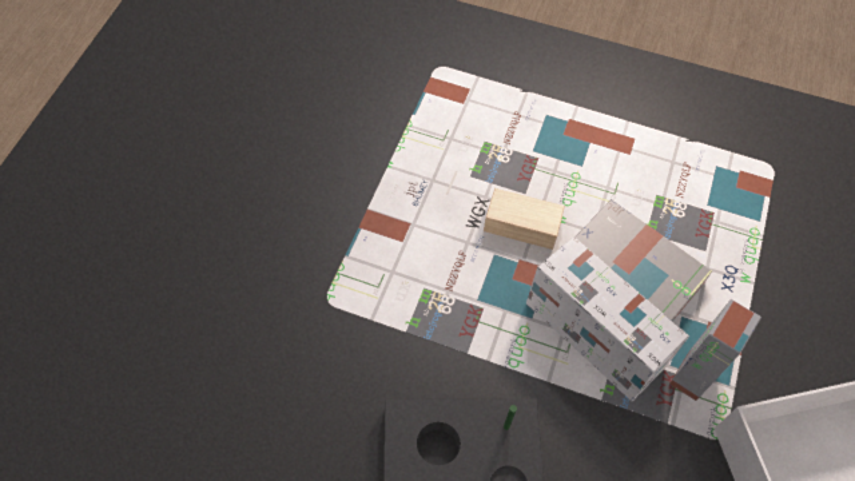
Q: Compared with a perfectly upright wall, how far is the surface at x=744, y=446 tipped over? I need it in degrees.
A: 0 degrees
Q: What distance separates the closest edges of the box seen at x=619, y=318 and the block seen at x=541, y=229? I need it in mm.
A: 25 mm
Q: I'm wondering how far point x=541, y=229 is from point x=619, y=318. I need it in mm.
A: 127 mm
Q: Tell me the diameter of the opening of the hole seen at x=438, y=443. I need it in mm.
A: 35 mm
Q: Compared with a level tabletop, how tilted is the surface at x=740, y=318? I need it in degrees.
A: 0 degrees
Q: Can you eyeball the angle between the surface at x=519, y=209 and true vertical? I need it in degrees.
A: 90 degrees
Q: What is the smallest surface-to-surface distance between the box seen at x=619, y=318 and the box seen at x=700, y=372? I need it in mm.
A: 9 mm
